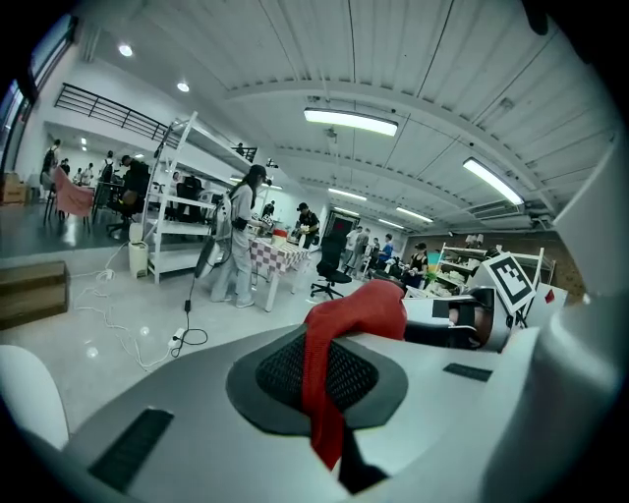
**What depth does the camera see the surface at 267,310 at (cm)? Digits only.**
165.4

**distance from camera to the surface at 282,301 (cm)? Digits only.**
201.0

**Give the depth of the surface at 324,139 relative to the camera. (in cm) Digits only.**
247.8

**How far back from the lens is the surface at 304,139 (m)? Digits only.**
2.648

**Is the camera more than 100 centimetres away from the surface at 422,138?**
Yes.

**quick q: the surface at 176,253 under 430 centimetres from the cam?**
Yes.

